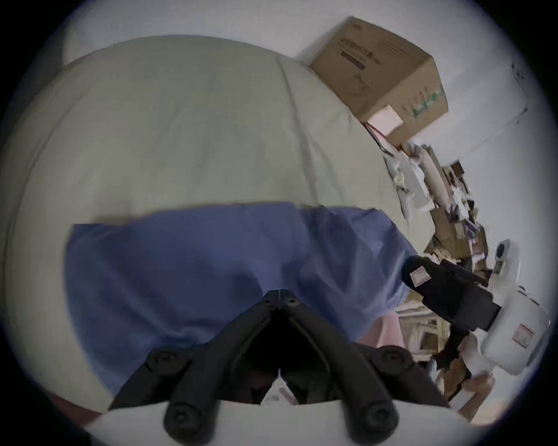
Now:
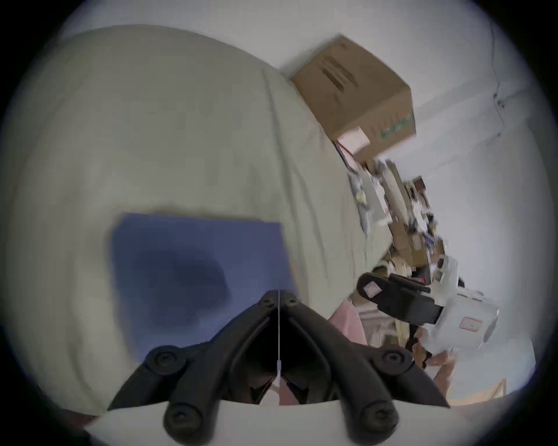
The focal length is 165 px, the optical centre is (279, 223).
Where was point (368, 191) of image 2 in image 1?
[406, 174]
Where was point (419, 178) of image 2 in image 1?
[457, 161]
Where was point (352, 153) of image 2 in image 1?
[385, 135]
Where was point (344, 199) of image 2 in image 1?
[380, 181]
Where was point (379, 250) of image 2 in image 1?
[422, 239]
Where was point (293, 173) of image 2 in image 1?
[316, 150]
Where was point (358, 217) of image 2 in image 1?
[398, 202]
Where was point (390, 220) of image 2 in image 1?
[432, 206]
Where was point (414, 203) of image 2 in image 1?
[454, 189]
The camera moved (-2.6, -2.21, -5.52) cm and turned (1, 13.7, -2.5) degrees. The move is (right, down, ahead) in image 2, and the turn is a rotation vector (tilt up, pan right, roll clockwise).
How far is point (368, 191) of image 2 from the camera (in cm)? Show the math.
In image 1: (406, 174)
Lens distortion: too large to triangulate
Depth ≈ 72.0 cm
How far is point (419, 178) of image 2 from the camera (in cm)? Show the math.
In image 1: (457, 161)
Lens distortion: too large to triangulate
Depth ≈ 192.3 cm
